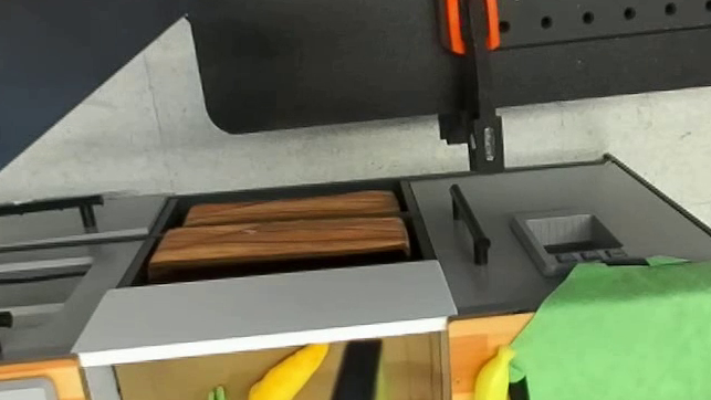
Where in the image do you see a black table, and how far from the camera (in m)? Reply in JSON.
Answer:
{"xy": [626, 87], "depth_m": 0.521}

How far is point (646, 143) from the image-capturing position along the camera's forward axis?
4.344 ft

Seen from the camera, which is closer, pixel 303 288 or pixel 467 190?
pixel 303 288

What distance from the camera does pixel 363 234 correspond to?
1.04 metres

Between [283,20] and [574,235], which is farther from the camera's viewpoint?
[574,235]

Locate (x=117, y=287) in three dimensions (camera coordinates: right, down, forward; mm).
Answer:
(-257, 99, 929)

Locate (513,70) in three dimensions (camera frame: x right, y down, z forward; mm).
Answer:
(100, -82, 513)

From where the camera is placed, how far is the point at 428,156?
130.2cm

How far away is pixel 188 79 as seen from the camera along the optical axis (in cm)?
124.5

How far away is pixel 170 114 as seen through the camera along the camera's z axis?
4.148 ft

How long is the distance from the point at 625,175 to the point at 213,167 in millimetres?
633

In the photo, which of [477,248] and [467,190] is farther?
[467,190]

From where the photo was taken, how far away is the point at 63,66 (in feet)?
0.70

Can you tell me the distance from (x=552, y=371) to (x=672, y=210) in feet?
1.28

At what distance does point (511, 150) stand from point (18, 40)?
1155 millimetres

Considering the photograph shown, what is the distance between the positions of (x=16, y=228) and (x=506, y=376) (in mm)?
730

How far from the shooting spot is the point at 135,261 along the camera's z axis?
1.01 metres

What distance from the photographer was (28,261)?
1.07 m
